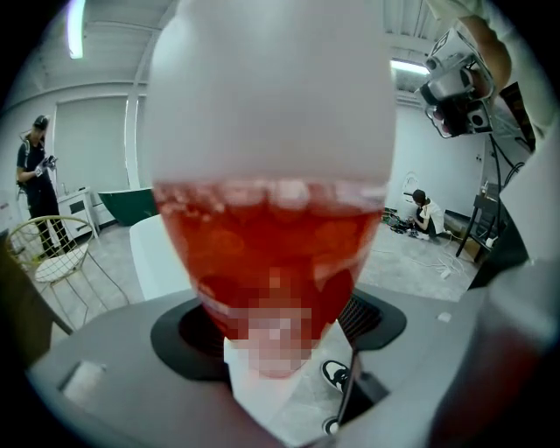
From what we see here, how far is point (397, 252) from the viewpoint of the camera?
46.06 inches

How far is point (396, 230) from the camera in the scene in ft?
5.424

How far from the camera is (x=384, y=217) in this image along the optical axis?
6.474 feet

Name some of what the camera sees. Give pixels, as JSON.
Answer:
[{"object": "bottle", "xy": [270, 220]}]

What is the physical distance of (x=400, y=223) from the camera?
1.783 metres

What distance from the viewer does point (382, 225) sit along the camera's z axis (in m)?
1.835

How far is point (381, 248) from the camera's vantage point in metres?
1.268
